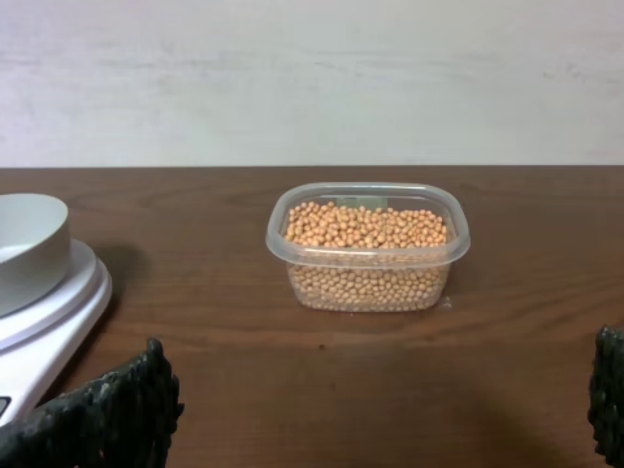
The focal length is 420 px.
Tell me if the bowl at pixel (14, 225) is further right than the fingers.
No

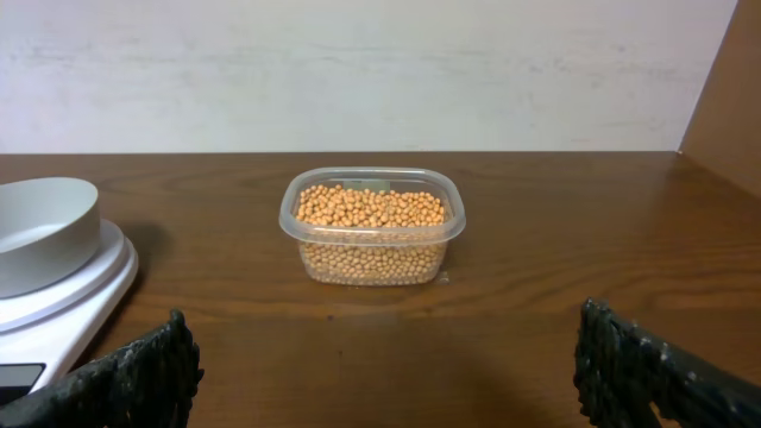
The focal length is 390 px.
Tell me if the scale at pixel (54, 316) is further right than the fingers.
No

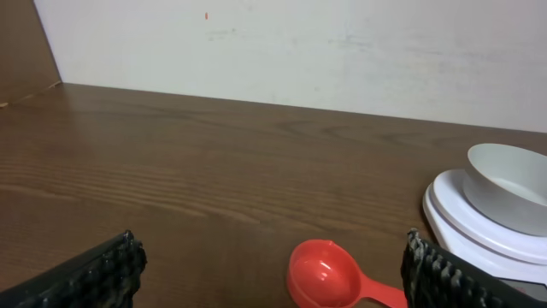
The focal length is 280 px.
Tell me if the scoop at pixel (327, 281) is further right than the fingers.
Yes

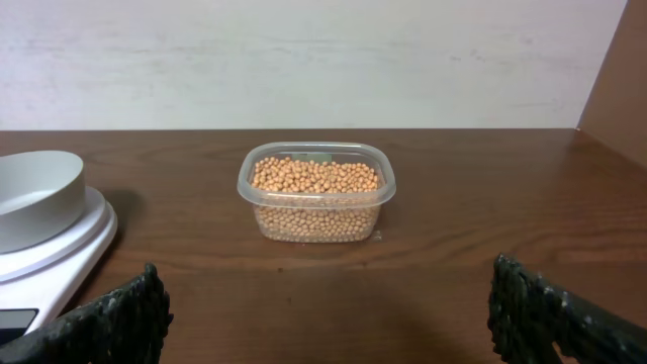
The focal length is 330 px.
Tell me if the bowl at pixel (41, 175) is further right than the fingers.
No

